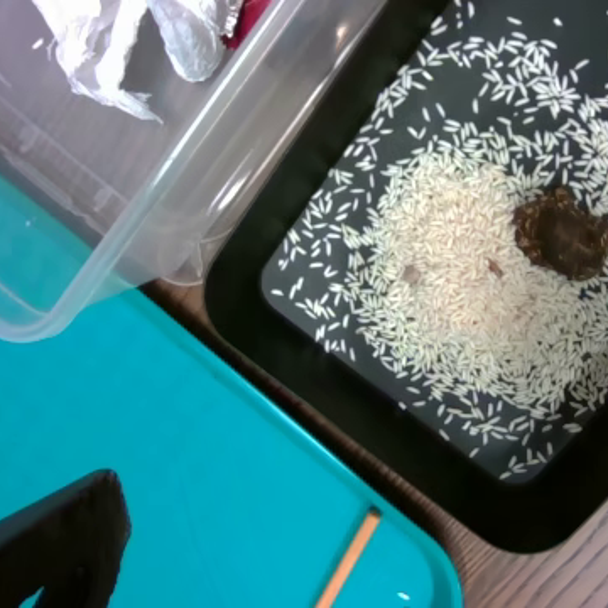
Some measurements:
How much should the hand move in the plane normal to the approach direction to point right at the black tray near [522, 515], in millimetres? To center the black tray near [522, 515] on the tool axis, the gripper moves 64 mm to the right and 129 mm down.
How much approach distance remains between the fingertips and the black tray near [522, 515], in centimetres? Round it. It's 12 cm.
